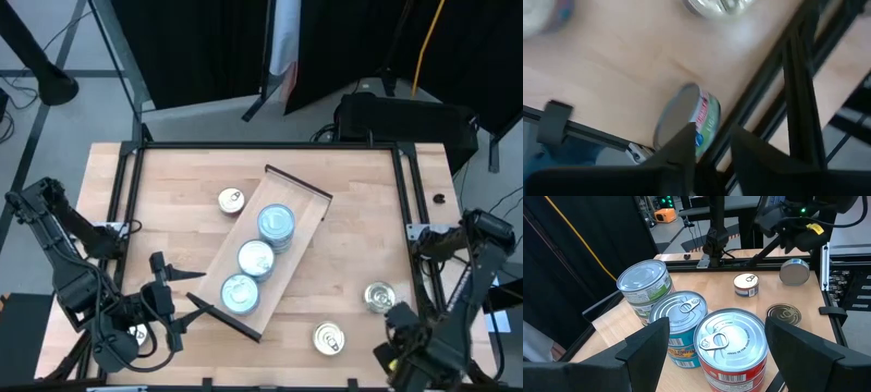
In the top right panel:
(1) the camera and point (808, 181) more than 3 centimetres apart? Yes or no?
Solution: yes
(2) Of point (618, 41) and point (765, 48), which is a longer way from the camera? Tell me briefly.
Solution: Point (765, 48), I'd say.
(3) Between point (606, 104) and point (618, 41), what's the distance? No need to be exact. Tell me briefly.
Solution: About 9 centimetres.
(4) Give the depth of point (661, 16) relative to the camera. No need to be exact. Tell me briefly.
Solution: 21 centimetres or so.
(5) Estimate depth: point (562, 24). No need to be exact. Tell me briefly.
Solution: Somewhere near 18 centimetres.
(6) Less than 10 centimetres from the camera: is that where point (591, 141) is? Yes or no?
Solution: no
(7) I want to know how far point (606, 104) is from the camera. No need to be exact. Tell me briefly.
Solution: About 23 centimetres.
